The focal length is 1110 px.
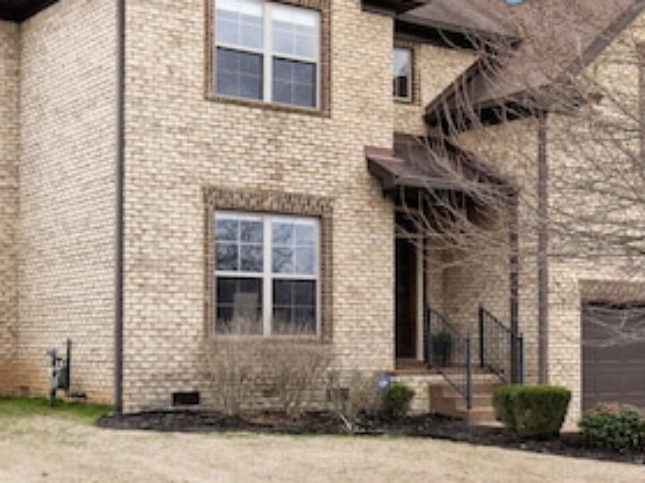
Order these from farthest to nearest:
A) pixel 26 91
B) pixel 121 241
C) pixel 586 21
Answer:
pixel 26 91 > pixel 121 241 > pixel 586 21

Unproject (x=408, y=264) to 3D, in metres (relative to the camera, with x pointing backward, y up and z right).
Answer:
(-18.38, -0.38, 1.42)

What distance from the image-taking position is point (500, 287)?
1714 cm

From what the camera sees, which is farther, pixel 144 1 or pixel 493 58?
pixel 144 1

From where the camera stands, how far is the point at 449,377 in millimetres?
16564

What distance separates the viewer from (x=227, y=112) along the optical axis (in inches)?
617

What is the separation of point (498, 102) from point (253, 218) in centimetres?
379

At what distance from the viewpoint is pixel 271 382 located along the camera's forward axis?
14.7m

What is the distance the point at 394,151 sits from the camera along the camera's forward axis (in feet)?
56.8

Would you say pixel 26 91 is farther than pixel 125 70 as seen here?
Yes

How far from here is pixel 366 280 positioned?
16529 millimetres

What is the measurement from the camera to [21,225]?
707 inches

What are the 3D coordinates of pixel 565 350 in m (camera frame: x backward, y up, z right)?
(-16.62, -1.64, 3.67)

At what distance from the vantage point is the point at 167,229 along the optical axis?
1507cm

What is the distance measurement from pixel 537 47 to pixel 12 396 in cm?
1101

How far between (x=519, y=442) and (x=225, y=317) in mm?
4407

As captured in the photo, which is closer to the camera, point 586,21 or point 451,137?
point 586,21

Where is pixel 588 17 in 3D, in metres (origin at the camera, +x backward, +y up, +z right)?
(-9.92, 2.00, 2.38)

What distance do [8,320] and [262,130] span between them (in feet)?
17.4

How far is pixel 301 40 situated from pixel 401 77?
9.56 ft

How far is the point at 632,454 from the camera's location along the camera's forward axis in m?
13.6

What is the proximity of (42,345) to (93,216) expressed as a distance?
2572mm

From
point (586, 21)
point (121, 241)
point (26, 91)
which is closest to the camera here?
point (586, 21)
